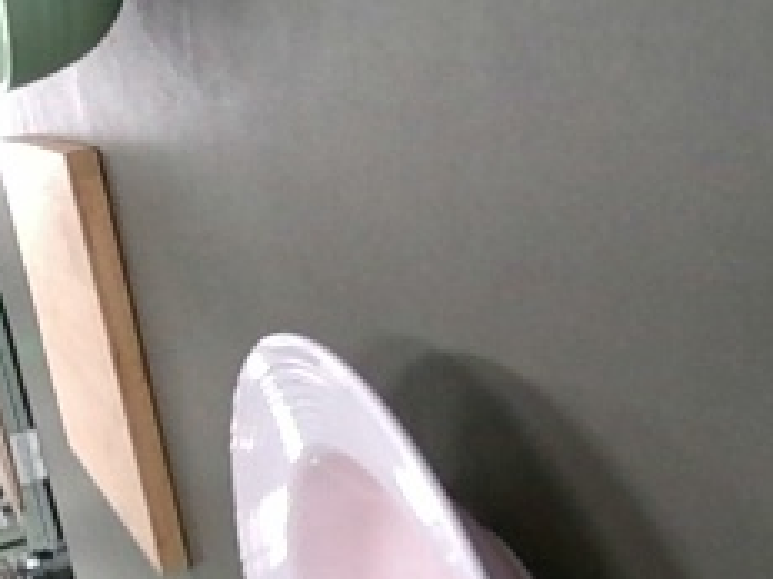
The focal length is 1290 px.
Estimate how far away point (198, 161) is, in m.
0.48
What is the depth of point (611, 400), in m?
0.24
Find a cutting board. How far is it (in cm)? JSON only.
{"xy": [94, 344], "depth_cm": 72.4}
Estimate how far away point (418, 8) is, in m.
0.28
